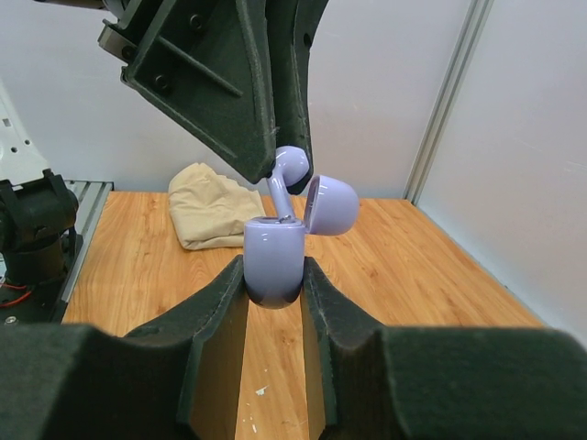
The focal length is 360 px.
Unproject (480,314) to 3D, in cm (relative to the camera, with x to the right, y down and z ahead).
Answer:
(30.8, 15.8, 57.5)

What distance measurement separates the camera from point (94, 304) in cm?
46.4

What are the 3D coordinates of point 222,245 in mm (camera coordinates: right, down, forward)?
(-118, 48, 618)

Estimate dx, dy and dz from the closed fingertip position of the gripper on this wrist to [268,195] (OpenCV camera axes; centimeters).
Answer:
(-4.6, -7.0, 67.5)

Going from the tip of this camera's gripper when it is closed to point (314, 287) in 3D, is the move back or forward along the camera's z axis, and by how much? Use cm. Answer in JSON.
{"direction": "back", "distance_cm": 4.3}

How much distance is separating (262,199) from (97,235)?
0.341m

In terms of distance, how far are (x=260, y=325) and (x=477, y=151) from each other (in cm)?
59.2

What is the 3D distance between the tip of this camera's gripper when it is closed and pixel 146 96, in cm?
9.1

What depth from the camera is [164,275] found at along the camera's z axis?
0.535m

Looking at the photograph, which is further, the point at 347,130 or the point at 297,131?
the point at 347,130

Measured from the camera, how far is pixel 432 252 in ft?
2.374

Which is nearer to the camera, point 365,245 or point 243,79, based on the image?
point 243,79

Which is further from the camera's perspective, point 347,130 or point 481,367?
point 347,130

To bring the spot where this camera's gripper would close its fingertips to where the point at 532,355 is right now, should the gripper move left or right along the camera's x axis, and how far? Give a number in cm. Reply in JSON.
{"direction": "right", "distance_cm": 2.9}

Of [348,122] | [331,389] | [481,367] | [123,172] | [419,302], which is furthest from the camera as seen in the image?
[348,122]

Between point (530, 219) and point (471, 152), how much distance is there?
7.87 inches

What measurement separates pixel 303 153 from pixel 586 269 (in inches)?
24.45

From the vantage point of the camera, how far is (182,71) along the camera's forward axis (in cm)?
15.4

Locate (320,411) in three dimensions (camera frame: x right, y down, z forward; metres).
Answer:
(0.005, 0.036, 0.065)

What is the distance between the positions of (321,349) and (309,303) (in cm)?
3.4

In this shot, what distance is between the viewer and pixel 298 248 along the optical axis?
114 millimetres

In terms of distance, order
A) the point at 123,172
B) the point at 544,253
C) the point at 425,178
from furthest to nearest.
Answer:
1. the point at 425,178
2. the point at 123,172
3. the point at 544,253

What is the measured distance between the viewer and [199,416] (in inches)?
2.69

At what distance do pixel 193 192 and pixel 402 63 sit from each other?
52.5 centimetres

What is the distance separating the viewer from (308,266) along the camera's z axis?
0.423ft

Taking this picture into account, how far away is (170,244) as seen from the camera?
0.603 metres

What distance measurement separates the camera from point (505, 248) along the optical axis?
27.10 inches
